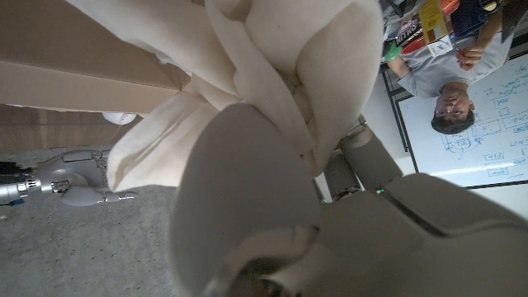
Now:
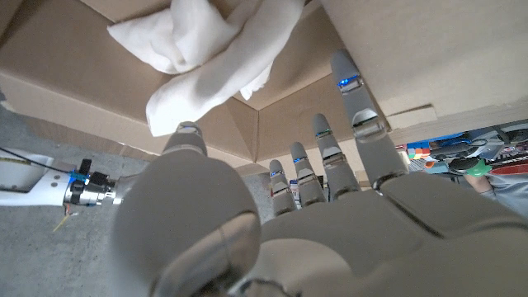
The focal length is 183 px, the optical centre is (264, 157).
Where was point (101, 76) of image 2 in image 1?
out of view
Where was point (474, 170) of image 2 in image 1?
[390, 55]
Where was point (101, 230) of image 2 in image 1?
[65, 227]
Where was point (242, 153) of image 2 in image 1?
[162, 84]
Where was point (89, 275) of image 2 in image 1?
[74, 267]
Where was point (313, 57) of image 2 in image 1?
out of view
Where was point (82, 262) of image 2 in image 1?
[61, 260]
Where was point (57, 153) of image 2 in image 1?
out of view
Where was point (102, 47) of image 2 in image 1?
out of view
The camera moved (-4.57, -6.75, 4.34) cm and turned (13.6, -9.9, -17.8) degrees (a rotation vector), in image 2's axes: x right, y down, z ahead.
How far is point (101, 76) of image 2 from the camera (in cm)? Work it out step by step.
Same point in image 1: out of view, so can't triangulate
Depth by eye ≈ 19.1 cm
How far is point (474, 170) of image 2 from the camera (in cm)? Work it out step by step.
Same point in image 1: (390, 55)
Lens distortion: small, but non-square pixels can throw off triangulation
Depth by eye ≈ 70.5 cm
